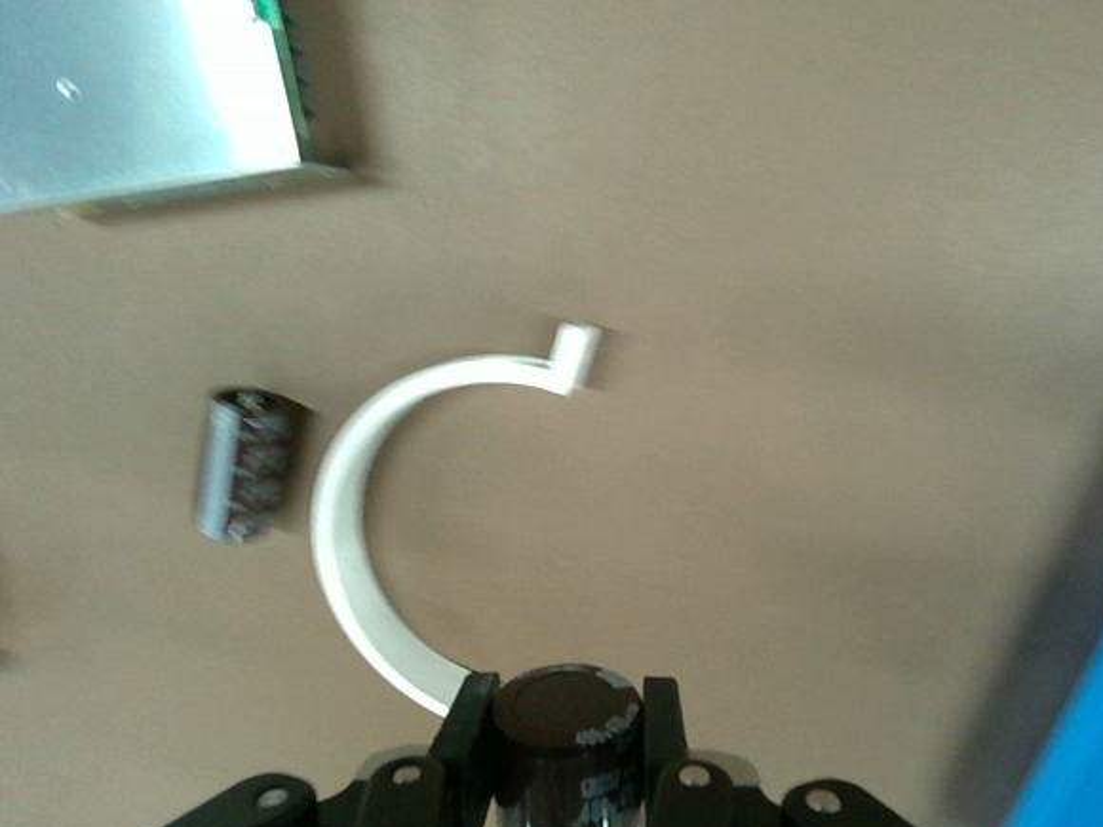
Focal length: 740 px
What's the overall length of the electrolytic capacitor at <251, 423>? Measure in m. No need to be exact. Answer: approximately 0.06 m
